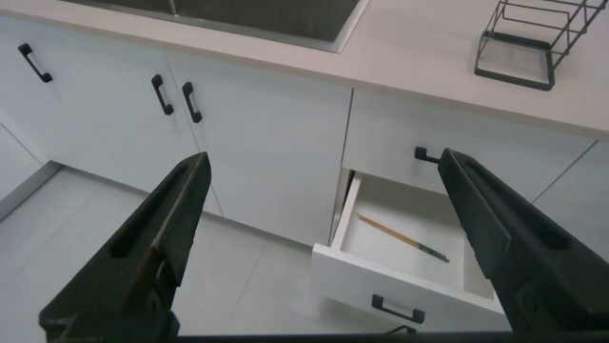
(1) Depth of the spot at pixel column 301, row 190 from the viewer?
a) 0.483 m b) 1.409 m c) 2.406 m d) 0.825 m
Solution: d)
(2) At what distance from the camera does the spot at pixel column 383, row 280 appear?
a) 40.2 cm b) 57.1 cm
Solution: b)
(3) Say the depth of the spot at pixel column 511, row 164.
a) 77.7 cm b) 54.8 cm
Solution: b)
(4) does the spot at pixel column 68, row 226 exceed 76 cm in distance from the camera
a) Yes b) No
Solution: a)
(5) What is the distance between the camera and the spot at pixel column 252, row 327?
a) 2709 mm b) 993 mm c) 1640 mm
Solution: b)
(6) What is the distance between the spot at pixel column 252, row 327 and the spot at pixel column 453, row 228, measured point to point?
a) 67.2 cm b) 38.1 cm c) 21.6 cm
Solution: a)
